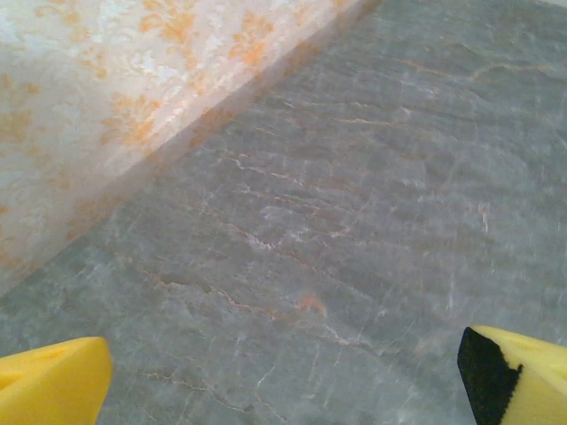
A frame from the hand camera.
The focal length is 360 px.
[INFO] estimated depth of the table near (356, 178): 28.3 centimetres
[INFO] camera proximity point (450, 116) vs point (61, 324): Point (61, 324)
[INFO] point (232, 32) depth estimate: 32.5 centimetres
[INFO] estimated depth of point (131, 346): 22.5 centimetres
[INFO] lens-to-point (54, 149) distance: 25.9 centimetres
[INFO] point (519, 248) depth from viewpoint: 23.9 centimetres
